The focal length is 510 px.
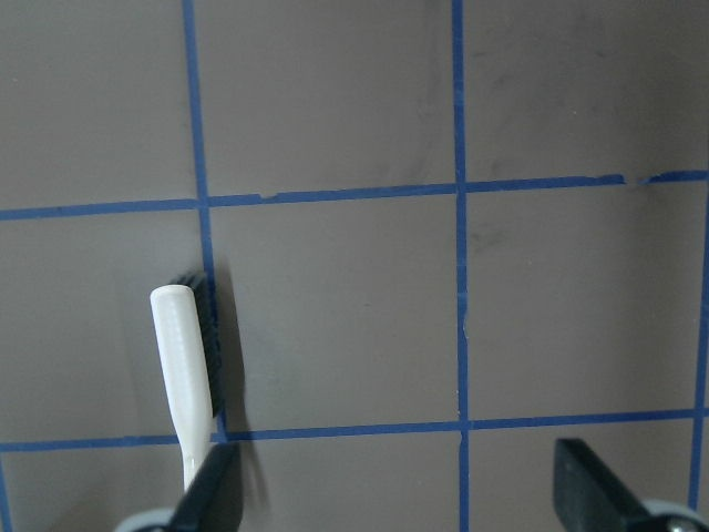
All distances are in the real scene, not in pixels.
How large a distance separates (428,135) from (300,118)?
0.390ft

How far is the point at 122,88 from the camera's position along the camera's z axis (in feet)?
1.54

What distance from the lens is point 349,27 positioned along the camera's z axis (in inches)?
18.08

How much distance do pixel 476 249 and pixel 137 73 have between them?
1.161 feet

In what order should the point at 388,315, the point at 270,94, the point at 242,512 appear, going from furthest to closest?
the point at 388,315 → the point at 270,94 → the point at 242,512

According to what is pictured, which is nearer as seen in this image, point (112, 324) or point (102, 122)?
point (102, 122)

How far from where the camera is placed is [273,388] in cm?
51.4

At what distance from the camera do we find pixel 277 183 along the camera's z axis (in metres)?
0.48

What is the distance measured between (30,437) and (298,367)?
290 mm

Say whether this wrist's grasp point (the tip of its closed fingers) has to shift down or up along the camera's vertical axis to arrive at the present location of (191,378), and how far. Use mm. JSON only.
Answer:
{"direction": "down", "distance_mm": 43}

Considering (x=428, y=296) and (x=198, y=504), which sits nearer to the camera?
(x=198, y=504)

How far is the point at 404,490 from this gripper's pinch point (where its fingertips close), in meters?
0.41

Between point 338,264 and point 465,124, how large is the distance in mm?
177

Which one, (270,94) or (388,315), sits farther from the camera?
(388,315)

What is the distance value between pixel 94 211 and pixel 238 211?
13.7cm

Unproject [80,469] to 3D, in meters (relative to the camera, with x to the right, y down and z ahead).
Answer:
(-0.292, 0.215, 0.530)

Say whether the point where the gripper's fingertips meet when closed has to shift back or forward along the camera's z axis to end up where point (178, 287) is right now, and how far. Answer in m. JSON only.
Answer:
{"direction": "forward", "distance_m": 0.285}

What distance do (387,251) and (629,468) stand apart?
338 mm

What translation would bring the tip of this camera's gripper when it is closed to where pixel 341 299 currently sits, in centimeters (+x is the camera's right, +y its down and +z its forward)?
(-3.0, -2.4, 34.0)

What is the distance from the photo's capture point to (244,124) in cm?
47.4

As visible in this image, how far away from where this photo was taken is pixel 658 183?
0.48 m

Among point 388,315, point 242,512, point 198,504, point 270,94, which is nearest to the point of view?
point 198,504

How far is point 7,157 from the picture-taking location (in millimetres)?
480

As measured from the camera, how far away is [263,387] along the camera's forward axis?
51.4 centimetres

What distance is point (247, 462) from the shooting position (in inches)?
20.74

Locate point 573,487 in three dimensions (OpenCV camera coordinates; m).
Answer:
(0.055, 0.058, 0.133)

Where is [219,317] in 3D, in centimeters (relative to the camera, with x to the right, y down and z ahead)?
(-13.9, 5.4, 50.4)
